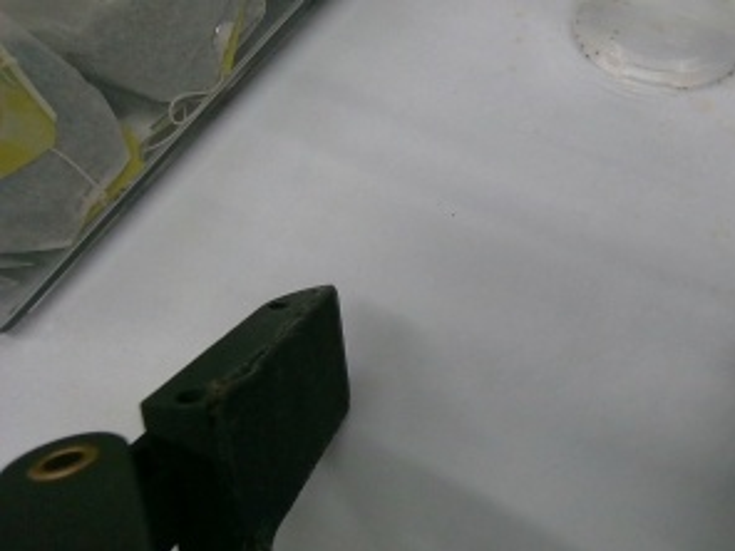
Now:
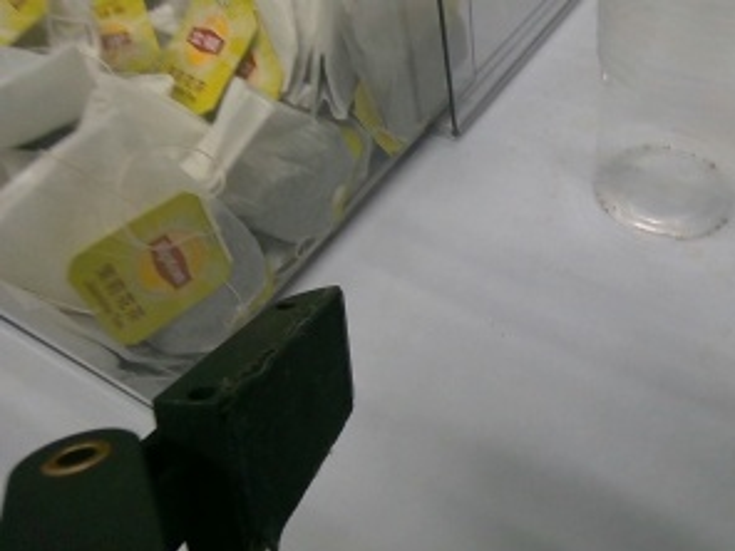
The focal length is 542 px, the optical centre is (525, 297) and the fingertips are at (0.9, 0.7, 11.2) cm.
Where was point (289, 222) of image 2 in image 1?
[147, 68]
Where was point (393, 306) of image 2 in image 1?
[309, 183]
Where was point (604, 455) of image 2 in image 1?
[587, 363]
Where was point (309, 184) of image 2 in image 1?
[171, 13]
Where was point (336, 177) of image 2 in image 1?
[216, 7]
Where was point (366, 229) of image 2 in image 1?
[273, 87]
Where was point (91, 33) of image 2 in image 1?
out of view
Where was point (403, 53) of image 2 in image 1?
out of view
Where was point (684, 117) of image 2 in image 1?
out of view
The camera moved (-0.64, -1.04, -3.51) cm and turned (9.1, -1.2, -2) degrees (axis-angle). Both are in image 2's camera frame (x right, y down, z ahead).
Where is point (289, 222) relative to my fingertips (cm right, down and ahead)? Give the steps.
Same point in image 1: (147, 68)
Lens distortion: small
Without the rotation = (147, 68) rotated by (-9.1, 1.2, 2) degrees = (189, 154)
Disparity in x = 189 − 289 = -100 px
Pixels from centre = 189 − 525 = -336 px
Depth = (focal length × move right − pixels from centre × move ahead) ÷ disparity = (542 × (-0.64) − (-336) × (-3.51)) ÷ (-100) = (-346.88 − 1179.36) ÷ (-100) = -1526.24 ÷ (-100) = 15.3 cm
Right of the camera = (x − centre x) × depth ÷ focal length = (289 − 525) × 15.3 ÷ 542 = -6.7 cm
Down from the camera = (y − centre y) × depth ÷ focal length = (222 − 297) × 15.3 ÷ 542 = -2.1 cm
Offset = (right, down, depth) − fingertips = (-6.7, -2.1, 15.3) − (0.9, 0.7, 11.2) = (-7.6, -2.8, 4.1) cm
Would the fingertips close on that exact spot? no
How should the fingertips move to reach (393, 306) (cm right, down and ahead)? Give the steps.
Same point in image 1: (309, 183)
Lens distortion: small
Without the rotation = (309, 183) rotated by (-9.1, 1.2, 2) degrees = (329, 264)
Disparity in x = 329 − 393 = -64 px
Pixels from centre = 329 − 525 = -196 px
Depth = (focal length × move right − pixels from centre × move ahead) ÷ disparity = (542 × (-0.64) − (-196) × (-3.51)) ÷ (-64) = (-346.88 − 687.96) ÷ (-64) = -1034.84 ÷ (-64) = 16.2 cm
Right of the camera = (x − centre x) × depth ÷ focal length = (393 − 525) × 16.2 ÷ 542 = -3.9 cm
Down from the camera = (y − centre y) × depth ÷ focal length = (306 − 297) × 16.2 ÷ 542 = 0.3 cm
Offset = (right, down, depth) − fingertips = (-3.9, 0.3, 16.2) − (0.9, 0.7, 11.2) = (-4.8, -0.4, 5.0) cm
Would the fingertips close on that exact spot? no
